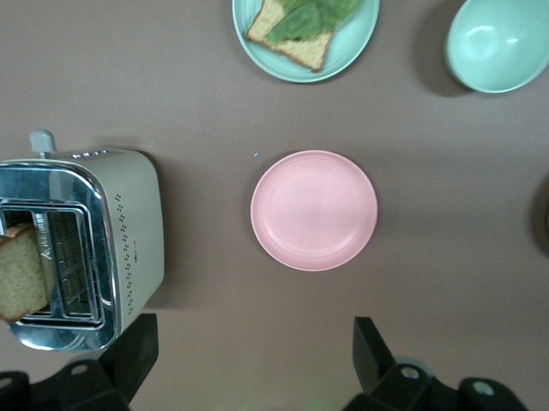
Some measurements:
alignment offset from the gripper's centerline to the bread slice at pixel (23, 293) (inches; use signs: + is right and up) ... -11.4, -2.2
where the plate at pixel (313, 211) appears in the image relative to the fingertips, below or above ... above
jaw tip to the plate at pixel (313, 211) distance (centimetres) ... 39.3
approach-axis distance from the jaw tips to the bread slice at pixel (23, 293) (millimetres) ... 219
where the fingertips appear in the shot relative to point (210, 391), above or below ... above
